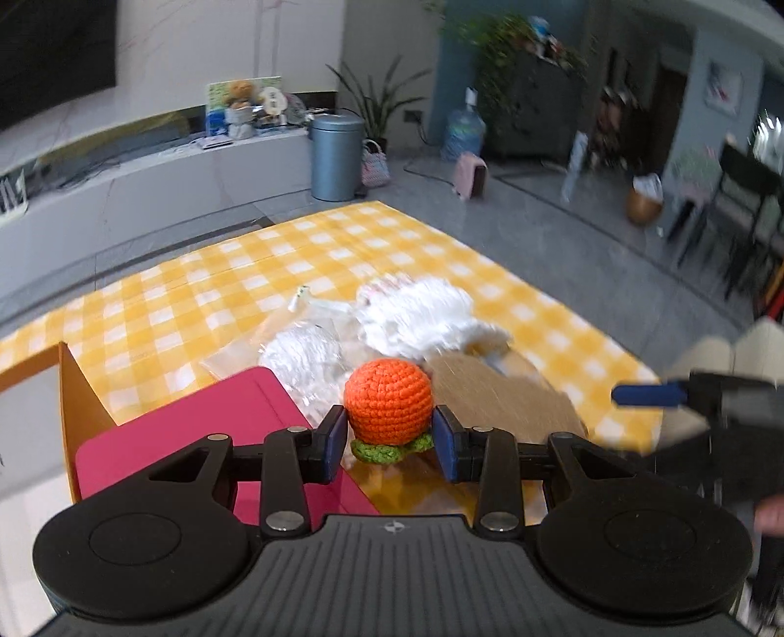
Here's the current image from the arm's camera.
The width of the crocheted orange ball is 3 cm.
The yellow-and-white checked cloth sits 33 cm from the camera.
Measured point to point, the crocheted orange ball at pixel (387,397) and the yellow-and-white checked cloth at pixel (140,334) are 34 cm apart.
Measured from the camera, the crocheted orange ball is 13 cm away.
